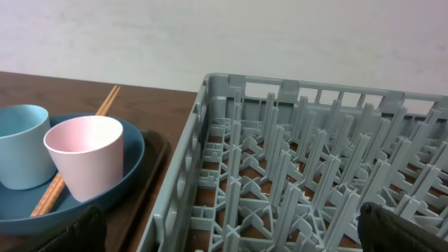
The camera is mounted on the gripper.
**Suppose two grippers wait at opposite side edges of the image. Which one, right or left, has the longer reach to the light blue cup located at x=12, y=126?
[a] right
[b] left**
a

**Would the left-right distance between the light blue cup located at x=12, y=126 and the pink cup located at x=82, y=142 start shrinking if the light blue cup located at x=12, y=126 rolled toward the left of the picture?
[a] yes
[b] no**
b

**For someone being photographed and looking back at this camera, is the large round blue plate located at x=5, y=205 on their left or right?
[a] right
[b] left**
a

